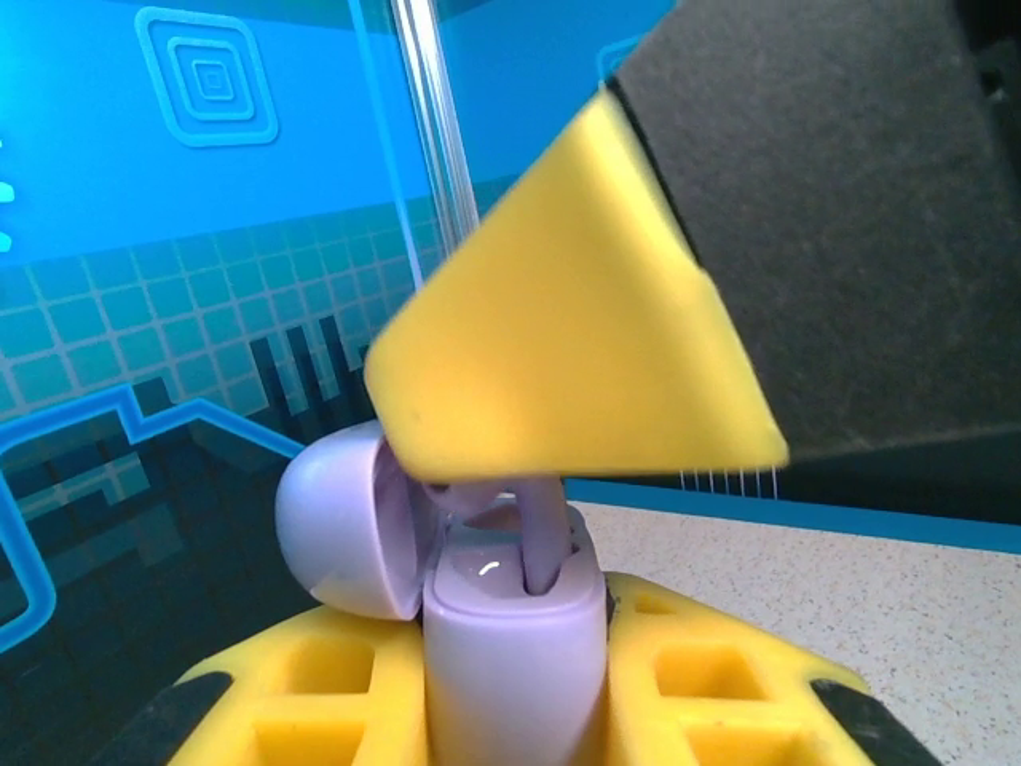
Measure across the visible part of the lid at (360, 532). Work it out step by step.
Actual size ≈ 2.2 cm
Edge pixels: (303, 452), (417, 613)
Size in pixels = √((417 − 303)² + (613 − 452)²) = 197 px
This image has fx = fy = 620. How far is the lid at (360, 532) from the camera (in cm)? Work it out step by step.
Distance from the camera = focal length × actual size ÷ size in pixels = 620 × 2.2 ÷ 197 = 6.9 cm
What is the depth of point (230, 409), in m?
0.58
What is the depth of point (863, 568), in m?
0.55
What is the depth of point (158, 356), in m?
0.53
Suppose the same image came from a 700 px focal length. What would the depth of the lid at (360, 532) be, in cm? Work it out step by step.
Distance from the camera = focal length × actual size ÷ size in pixels = 700 × 2.2 ÷ 197 = 7.8 cm
